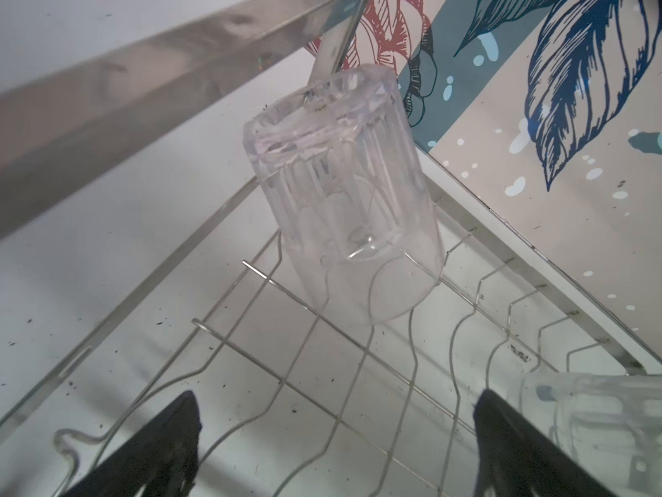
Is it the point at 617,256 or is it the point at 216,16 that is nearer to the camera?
the point at 216,16

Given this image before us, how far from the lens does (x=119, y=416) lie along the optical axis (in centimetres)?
15.1

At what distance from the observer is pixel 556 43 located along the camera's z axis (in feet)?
0.84

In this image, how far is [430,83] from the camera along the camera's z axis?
32.4cm

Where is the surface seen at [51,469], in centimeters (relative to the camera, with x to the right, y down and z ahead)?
(-13.0, 9.6, 13.6)

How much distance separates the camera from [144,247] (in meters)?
0.18

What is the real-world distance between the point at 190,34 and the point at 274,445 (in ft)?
0.62

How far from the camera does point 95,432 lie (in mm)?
145

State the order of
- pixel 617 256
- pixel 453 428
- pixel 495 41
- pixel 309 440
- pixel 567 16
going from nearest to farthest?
pixel 309 440 < pixel 453 428 < pixel 567 16 < pixel 495 41 < pixel 617 256

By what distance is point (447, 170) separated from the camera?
0.38 m

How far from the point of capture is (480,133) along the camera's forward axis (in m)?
0.33

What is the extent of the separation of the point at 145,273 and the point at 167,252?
0.02 meters

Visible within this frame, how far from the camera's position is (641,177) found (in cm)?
28.8

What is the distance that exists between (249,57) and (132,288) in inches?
6.07

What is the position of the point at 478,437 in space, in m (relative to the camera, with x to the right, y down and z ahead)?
(0.048, 0.058, 0.090)

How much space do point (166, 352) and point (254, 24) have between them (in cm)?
16.5

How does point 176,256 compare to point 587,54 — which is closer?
point 176,256

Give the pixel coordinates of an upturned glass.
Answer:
[343,206]
